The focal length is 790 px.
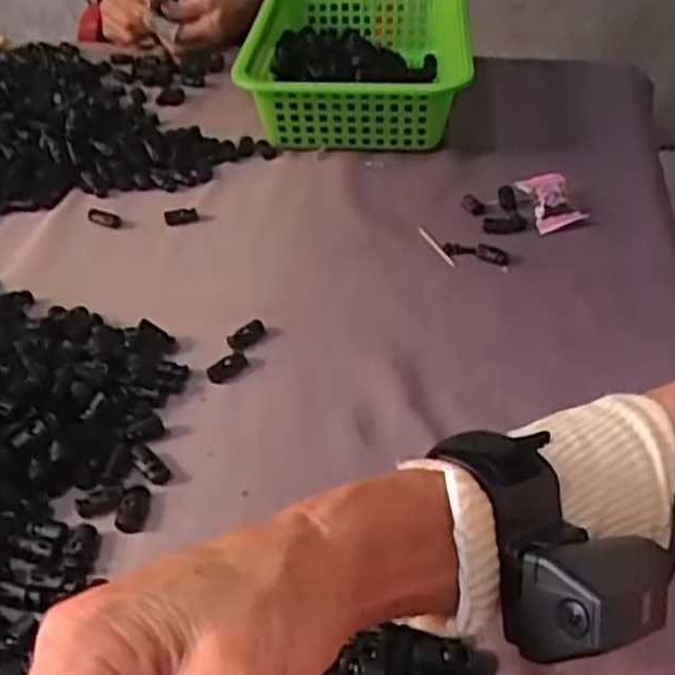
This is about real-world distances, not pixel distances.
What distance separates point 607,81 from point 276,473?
0.62m

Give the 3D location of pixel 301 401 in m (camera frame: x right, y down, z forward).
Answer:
(-0.022, 0.041, 0.506)

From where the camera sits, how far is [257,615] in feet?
0.65

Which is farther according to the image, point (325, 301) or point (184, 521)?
point (325, 301)

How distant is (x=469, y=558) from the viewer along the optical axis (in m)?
0.26

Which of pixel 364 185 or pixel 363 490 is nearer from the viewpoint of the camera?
pixel 363 490

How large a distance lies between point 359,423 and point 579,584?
25.5 centimetres

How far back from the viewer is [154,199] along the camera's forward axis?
0.71 m

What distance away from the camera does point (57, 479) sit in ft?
1.52

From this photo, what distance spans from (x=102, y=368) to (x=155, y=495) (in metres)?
0.10

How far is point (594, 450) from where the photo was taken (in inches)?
12.26

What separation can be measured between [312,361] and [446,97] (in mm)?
315

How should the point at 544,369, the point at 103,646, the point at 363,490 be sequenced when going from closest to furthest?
the point at 103,646 → the point at 363,490 → the point at 544,369

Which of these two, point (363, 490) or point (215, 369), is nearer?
point (363, 490)

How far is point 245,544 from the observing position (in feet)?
0.71

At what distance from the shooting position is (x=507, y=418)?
506 millimetres

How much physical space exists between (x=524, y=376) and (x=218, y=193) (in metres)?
0.34

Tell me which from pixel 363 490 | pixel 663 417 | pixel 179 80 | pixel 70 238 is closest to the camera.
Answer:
pixel 363 490

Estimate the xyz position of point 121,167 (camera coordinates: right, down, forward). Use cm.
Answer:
(-19.8, -15.6, 73.4)

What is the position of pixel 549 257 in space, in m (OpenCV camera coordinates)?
(0.170, -0.064, 0.630)

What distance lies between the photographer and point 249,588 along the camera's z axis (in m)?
0.20

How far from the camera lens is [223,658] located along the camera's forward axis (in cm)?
18.6

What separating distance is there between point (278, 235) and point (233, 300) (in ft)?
0.26
